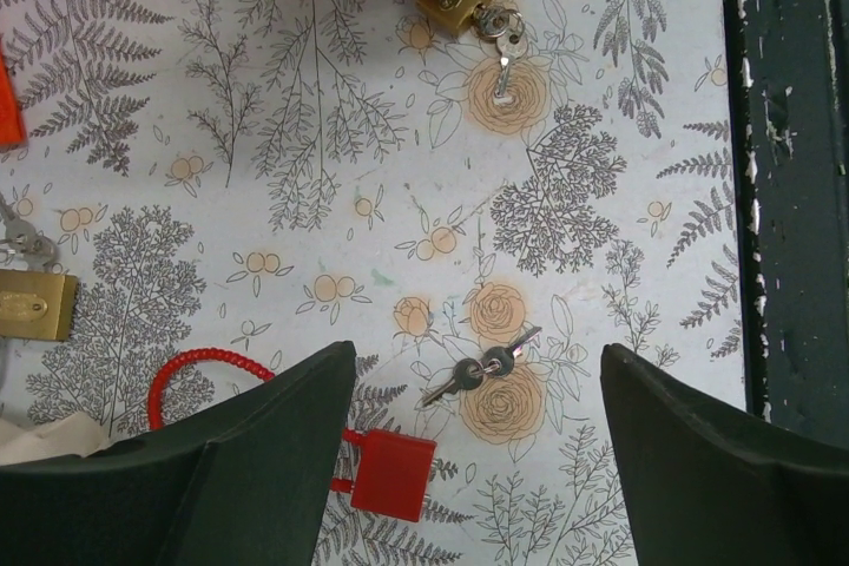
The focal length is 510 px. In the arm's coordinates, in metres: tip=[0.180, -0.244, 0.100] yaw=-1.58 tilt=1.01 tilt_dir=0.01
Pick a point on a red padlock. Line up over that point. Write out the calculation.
Red padlock: at (390, 471)
Going straight down, the gripper lands at: (488, 355)
Error right in the image ≈ -0.042 m
Error up in the image ≈ -0.049 m
Image right, in the arm's axes = (cos(yaw), sin(yaw)) = (cos(-1.58), sin(-1.58)) = (-0.009, -1.000)
Image up, in the arm's axes = (-sin(yaw), cos(yaw)) = (1.000, -0.009)
Move = error right * image right + error up * image up = -0.042 * (-0.009, -1.000) + (-0.049) * (1.000, -0.009) = (-0.049, 0.042) m
Goal = tip + move = (0.180, -0.244) + (-0.049, 0.042) = (0.131, -0.202) m
Length of the move = sqrt((-0.049)^2 + 0.042^2) = 0.065 m
Already lined up (within 0.02 m)? 0.065 >= 0.02, so no
